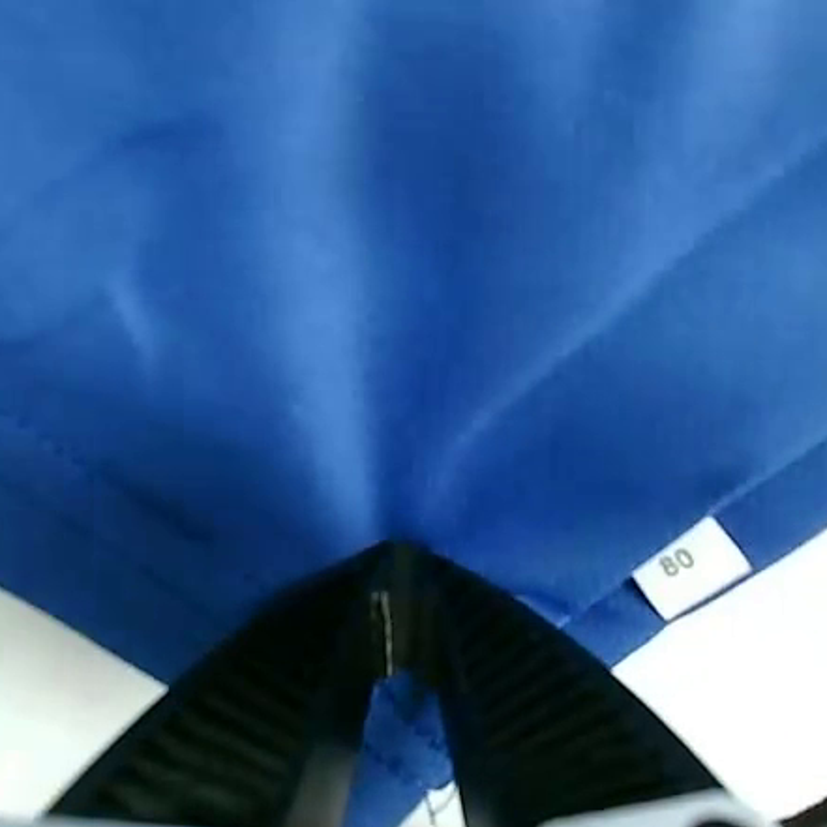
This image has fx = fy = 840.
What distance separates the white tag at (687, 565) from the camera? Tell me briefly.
In this image, the depth of the white tag at (687, 565) is roughly 13.0 cm.

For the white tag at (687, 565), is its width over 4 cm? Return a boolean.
False

